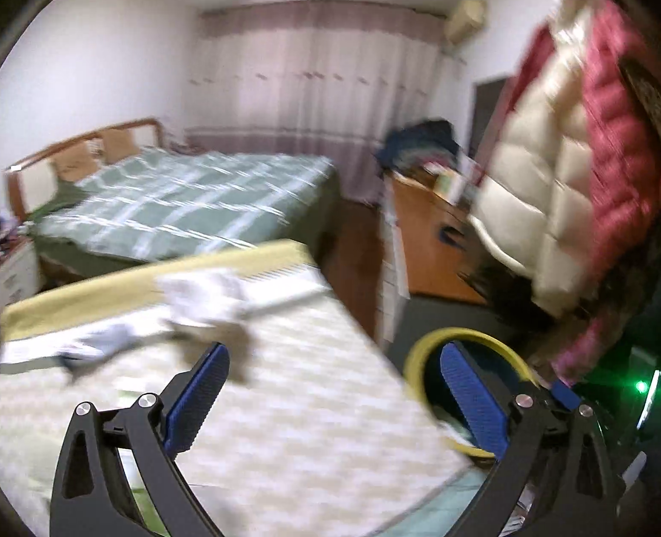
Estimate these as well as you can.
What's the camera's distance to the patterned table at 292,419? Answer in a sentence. I'd estimate 21.8 centimetres.
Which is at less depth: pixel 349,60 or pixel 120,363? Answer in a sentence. Pixel 120,363 sits closer.
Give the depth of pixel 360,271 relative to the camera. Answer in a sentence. The depth is 185.5 centimetres.
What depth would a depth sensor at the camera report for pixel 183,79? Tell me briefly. About 230.2 centimetres.
